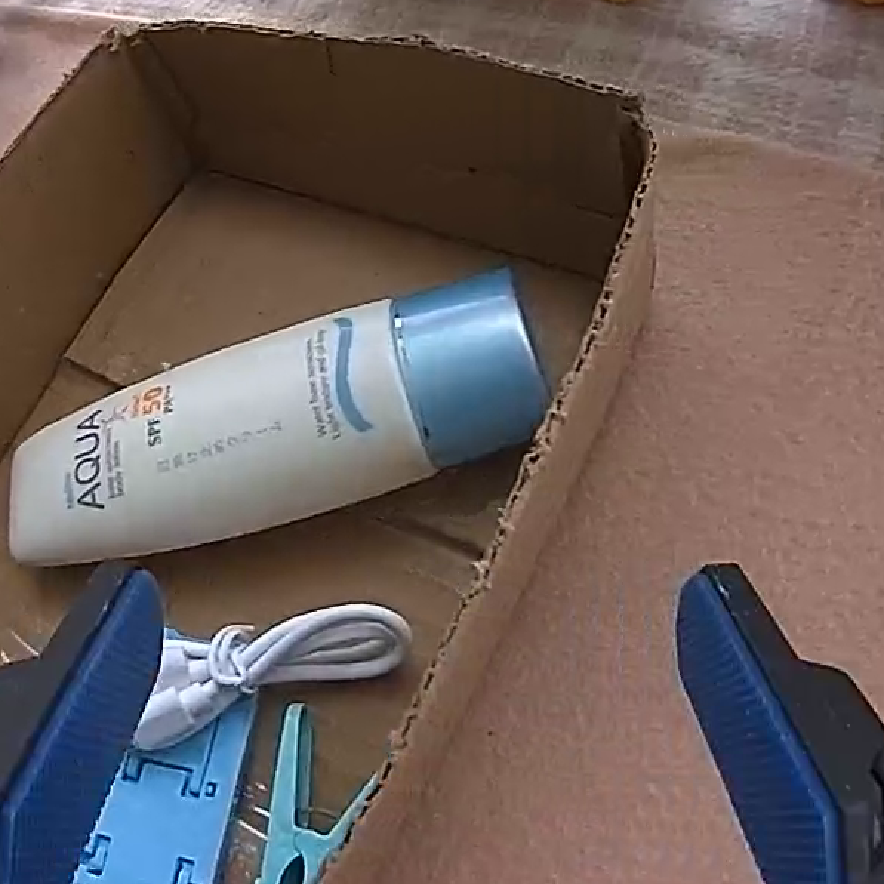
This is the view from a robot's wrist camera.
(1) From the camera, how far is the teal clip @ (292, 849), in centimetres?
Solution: 17 centimetres
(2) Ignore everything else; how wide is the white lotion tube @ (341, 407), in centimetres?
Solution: 4 centimetres
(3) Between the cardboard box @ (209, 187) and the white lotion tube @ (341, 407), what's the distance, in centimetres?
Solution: 12 centimetres
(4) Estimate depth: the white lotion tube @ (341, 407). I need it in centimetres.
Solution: 20 centimetres
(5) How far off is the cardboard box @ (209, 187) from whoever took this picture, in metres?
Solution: 0.29 metres
